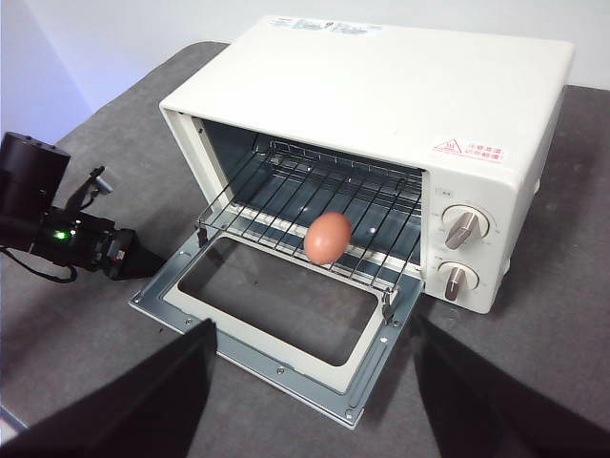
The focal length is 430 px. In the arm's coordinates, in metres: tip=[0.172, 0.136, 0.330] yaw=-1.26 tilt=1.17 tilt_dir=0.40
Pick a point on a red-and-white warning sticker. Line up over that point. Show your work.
Red-and-white warning sticker: pixel (469, 149)
Going straight down, the gripper lands: below the image
Error right in the image ≈ 0.099 m
Error up in the image ≈ 0.207 m
Image right, in the arm's axes = (cos(yaw), sin(yaw)) = (cos(-1.26), sin(-1.26)) = (0.306, -0.952)
Image up, in the arm's axes = (-sin(yaw), cos(yaw)) = (0.952, 0.306)
Move = error right × image right + error up × image up = 0.099 × (0.306, -0.952) + 0.207 × (0.952, 0.306) = (0.227, -0.031) m
New position = tip + move = (0.172, 0.136) + (0.227, -0.031) = (0.399, 0.105) m
Length of the move = √(0.227² + (-0.031)²) = 0.229 m
Lined up before moving (within 0.02 m)? 0.229 ≥ 0.02, so no
